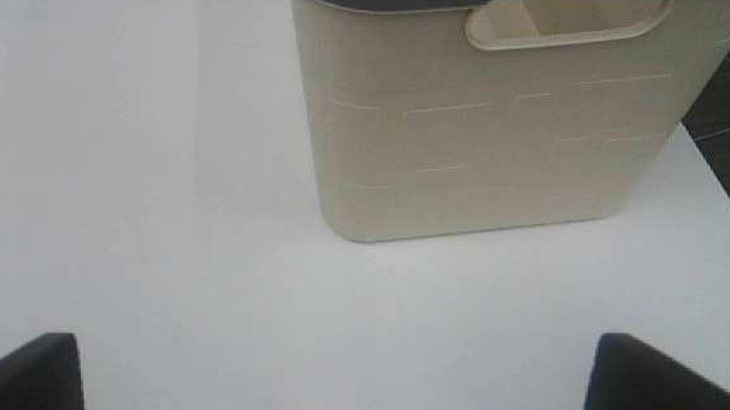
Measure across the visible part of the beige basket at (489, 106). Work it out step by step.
Actual span ~ 21.5 cm
Edge pixels: (303, 84), (706, 84)
Apparent span = 706 - 303 = 403 px
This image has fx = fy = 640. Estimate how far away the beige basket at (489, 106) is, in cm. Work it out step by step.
Distance = focal length * actual span / apparent span = 640 * 21.5 / 403 = 34.1 cm
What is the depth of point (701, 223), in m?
0.442
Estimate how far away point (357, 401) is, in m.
0.363
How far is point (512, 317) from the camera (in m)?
0.397
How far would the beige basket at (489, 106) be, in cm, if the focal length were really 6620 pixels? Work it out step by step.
Distance = focal length * actual span / apparent span = 6620 * 21.5 / 403 = 353.2 cm
